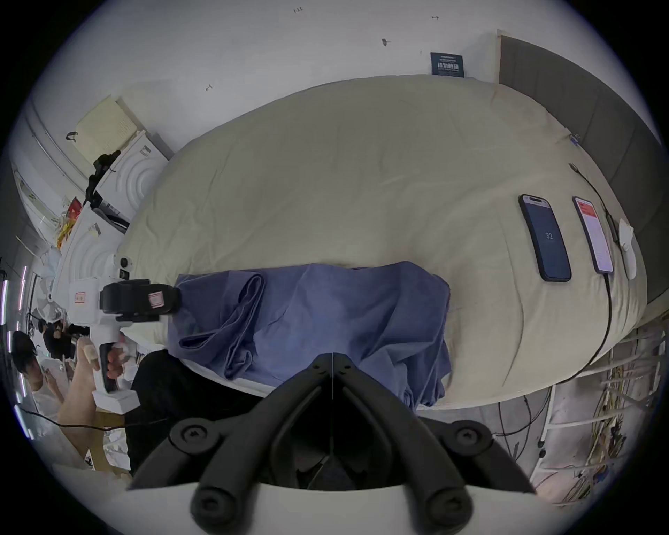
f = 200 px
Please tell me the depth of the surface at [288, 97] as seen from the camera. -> approx. 0.711 m
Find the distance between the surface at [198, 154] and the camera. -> approx. 0.678 m
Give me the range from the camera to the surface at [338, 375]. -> approx. 0.077 m
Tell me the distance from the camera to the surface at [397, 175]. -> approx. 0.294 m
